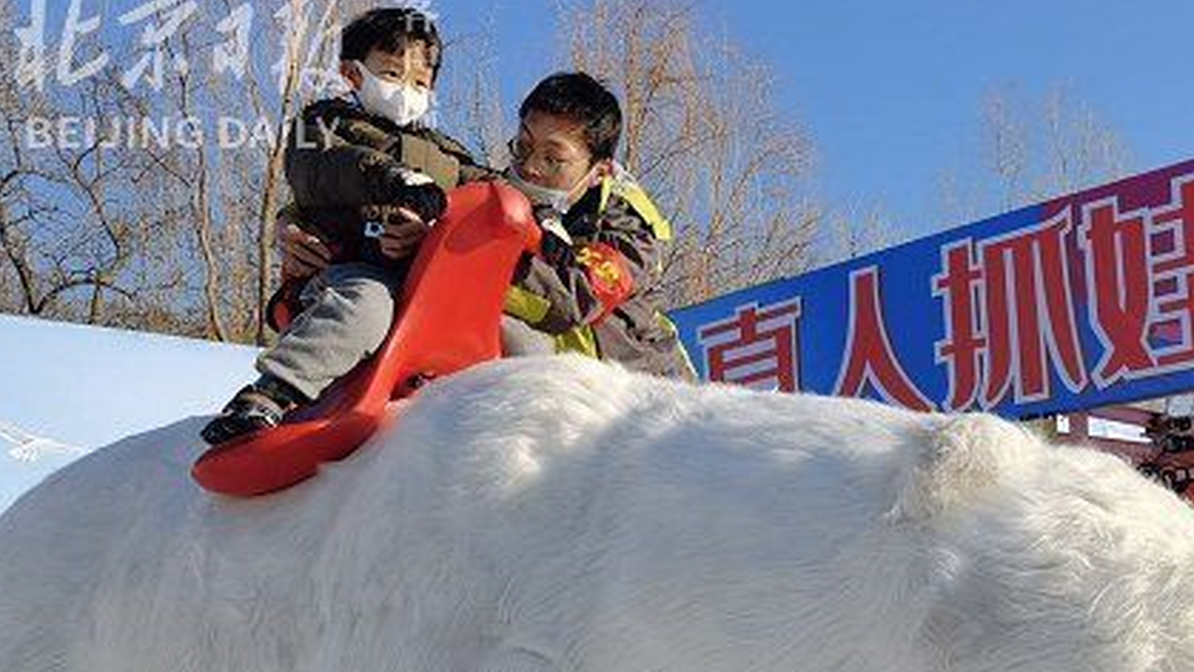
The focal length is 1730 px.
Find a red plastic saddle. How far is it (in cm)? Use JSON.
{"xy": [408, 348], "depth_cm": 275.6}
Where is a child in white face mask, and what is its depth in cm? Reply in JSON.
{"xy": [354, 212], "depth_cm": 308.9}
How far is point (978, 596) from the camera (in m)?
2.29
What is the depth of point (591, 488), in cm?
244.1
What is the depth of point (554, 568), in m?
2.37
